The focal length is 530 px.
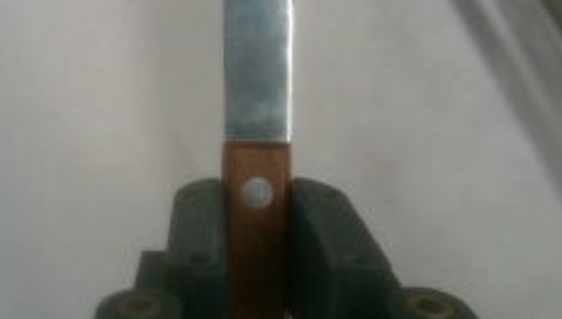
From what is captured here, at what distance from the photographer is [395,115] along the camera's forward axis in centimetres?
16.8

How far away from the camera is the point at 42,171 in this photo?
0.153 m

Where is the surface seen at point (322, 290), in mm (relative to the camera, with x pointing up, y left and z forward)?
(-19, -6, 75)

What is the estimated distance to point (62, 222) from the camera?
0.151 meters

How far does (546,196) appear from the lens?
0.170 meters

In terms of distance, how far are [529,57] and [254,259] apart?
12.6 cm

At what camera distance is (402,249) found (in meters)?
0.162

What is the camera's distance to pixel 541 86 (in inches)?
6.86

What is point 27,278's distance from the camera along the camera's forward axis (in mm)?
148

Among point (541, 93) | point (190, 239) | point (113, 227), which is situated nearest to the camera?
point (190, 239)

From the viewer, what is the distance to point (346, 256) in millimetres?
75

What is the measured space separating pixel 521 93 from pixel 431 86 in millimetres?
27

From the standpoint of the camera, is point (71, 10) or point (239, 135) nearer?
point (239, 135)

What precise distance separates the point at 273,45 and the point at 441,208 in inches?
3.75

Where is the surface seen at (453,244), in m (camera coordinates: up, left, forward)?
(-0.026, -0.051, 0.164)

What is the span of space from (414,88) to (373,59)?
0.61 inches

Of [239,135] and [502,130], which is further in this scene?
[502,130]

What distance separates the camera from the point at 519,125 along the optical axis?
0.172 m

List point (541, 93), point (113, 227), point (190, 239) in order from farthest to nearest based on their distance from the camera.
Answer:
point (541, 93), point (113, 227), point (190, 239)

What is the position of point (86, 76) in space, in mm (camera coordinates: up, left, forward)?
(26, 60, 158)

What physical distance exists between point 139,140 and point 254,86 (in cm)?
7.7

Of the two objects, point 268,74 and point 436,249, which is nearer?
point 268,74
